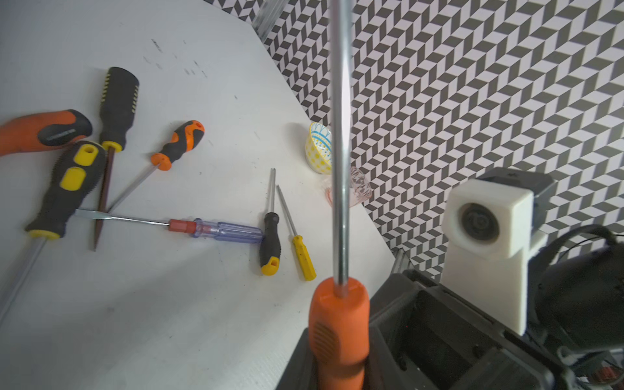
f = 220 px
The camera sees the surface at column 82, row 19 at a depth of 26.1 centimeters.
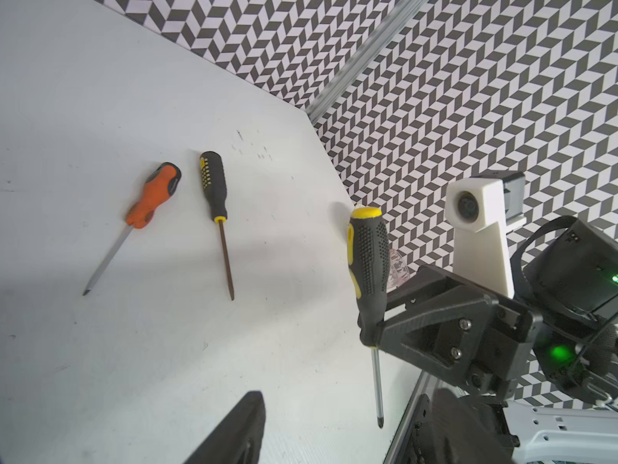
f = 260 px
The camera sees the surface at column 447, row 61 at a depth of 61.2 centimeters.
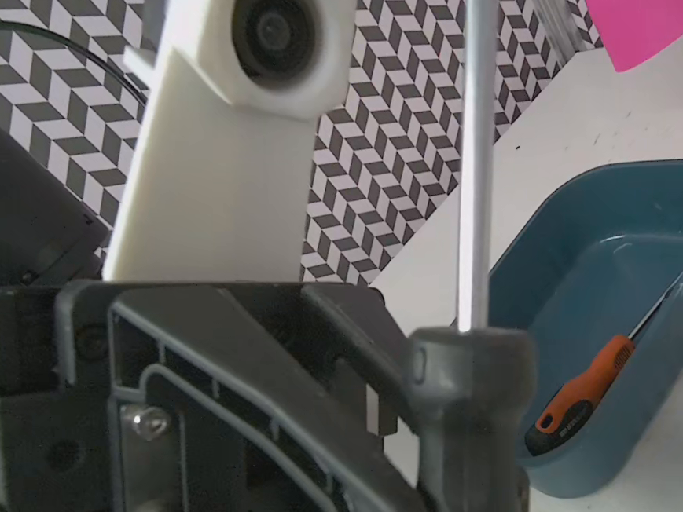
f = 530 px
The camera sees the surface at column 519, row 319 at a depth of 40.9 centimeters.
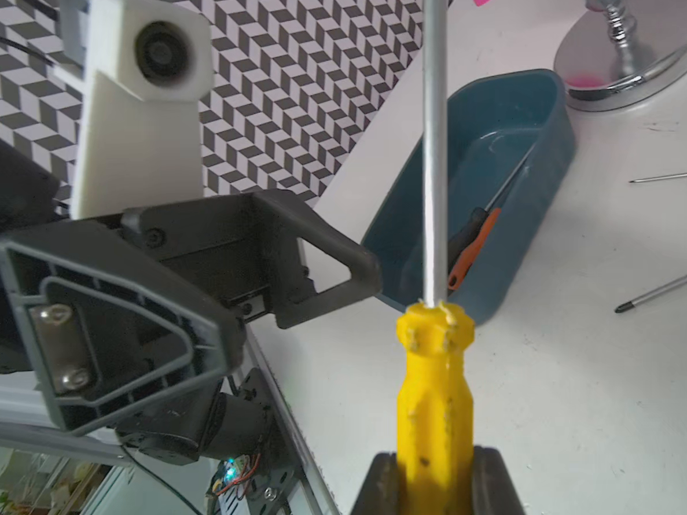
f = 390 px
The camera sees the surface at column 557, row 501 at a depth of 22.2 centimeters.
